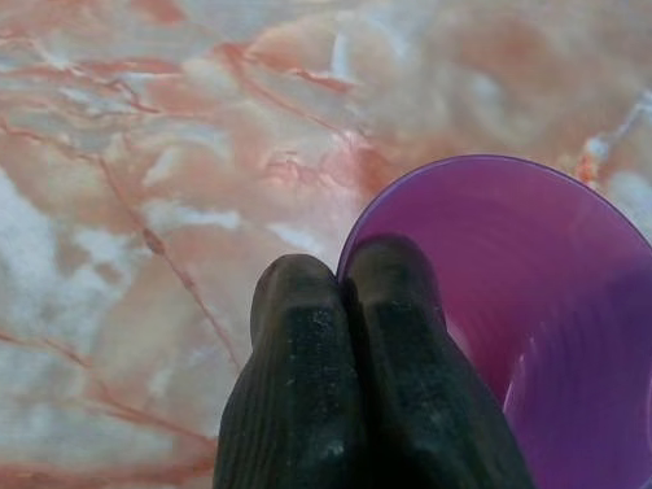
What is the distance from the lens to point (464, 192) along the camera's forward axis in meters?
0.128

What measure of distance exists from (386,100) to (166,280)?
13.8 cm

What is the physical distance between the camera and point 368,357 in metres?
0.067

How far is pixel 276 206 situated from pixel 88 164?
0.080m

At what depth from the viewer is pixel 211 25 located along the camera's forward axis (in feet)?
0.852

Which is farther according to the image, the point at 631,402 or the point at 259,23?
the point at 259,23

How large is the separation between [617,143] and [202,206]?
0.699ft

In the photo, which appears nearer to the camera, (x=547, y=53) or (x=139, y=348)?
(x=139, y=348)

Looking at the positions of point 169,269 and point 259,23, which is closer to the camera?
point 169,269

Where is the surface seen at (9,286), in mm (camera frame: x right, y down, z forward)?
(-115, 15, 183)

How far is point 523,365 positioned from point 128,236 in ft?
0.481

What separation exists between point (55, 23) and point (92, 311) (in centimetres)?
14.8

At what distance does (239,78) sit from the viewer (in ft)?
0.811

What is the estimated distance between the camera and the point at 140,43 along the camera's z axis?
9.68 inches

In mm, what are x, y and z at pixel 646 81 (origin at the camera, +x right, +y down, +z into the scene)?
(179, -92, 302)

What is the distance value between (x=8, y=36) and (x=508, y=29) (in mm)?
260

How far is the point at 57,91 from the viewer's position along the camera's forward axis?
0.225 m

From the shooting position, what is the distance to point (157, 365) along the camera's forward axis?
0.593ft

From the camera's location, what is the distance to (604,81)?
0.296 metres

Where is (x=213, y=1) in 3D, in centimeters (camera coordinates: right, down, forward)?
(-5.9, -12.5, 26.7)

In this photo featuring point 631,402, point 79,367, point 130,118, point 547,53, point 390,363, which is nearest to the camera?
point 390,363

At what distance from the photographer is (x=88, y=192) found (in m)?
0.206

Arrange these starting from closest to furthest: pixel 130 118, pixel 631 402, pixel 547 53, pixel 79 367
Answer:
1. pixel 631 402
2. pixel 79 367
3. pixel 130 118
4. pixel 547 53
